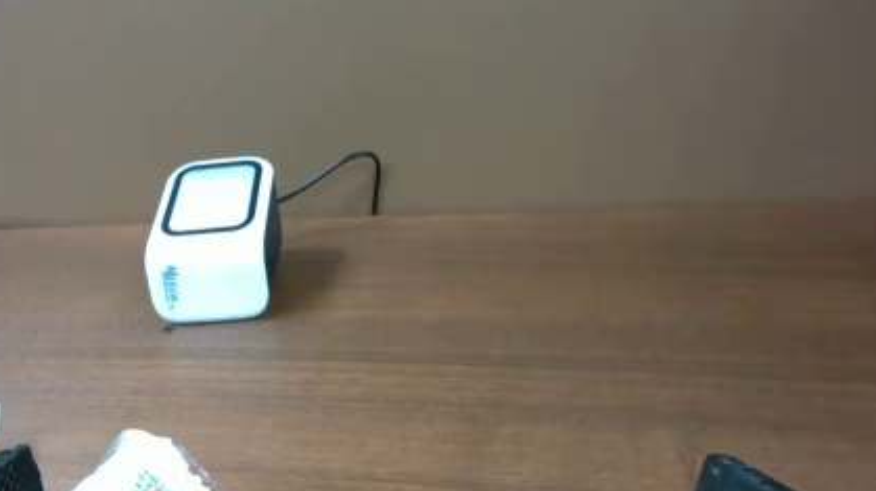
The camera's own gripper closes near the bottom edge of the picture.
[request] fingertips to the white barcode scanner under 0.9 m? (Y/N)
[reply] Y
